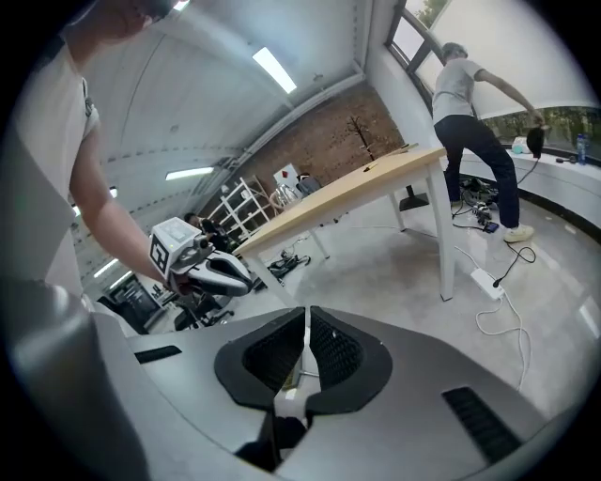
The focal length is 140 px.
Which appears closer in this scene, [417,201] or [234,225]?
[417,201]

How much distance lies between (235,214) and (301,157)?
6.716 ft

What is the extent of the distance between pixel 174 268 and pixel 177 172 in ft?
8.471

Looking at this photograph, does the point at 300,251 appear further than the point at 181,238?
Yes

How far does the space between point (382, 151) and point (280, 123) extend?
2.114 metres

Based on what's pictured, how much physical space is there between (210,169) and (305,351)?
3.163m

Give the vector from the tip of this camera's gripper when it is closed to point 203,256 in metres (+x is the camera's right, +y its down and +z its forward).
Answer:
(-0.168, -0.028, 0.110)

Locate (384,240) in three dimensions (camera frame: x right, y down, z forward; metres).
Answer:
(0.742, -0.013, 1.221)

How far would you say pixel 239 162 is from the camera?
9.507 ft

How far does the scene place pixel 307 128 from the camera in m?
2.516

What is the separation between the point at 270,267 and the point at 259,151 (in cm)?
276.3

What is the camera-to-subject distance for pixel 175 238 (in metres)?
0.190

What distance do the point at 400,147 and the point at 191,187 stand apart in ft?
15.360

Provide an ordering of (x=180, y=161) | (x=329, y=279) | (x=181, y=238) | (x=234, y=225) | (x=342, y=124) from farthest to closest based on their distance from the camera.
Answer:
(x=234, y=225) > (x=342, y=124) > (x=180, y=161) > (x=329, y=279) > (x=181, y=238)

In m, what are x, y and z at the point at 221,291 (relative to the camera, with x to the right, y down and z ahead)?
(-0.132, 0.080, 0.202)

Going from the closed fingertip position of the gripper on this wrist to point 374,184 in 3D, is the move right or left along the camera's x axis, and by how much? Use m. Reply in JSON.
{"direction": "right", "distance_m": 0.210}

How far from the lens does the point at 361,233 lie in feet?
5.125

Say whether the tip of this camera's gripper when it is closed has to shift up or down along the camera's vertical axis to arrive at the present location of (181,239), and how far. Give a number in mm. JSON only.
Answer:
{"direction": "up", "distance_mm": 57}

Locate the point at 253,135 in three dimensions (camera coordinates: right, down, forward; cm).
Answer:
(-111.1, -229.6, 258.9)

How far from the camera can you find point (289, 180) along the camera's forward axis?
269.9cm

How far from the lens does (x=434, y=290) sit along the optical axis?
588mm

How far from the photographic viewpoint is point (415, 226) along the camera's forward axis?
1.101 meters

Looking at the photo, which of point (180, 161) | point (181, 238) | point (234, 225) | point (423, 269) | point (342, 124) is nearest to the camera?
point (181, 238)

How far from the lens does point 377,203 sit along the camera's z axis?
2085 mm

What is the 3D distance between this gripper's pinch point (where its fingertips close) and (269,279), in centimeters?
65.0

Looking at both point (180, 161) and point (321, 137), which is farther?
point (321, 137)

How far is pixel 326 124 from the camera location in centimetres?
240.7
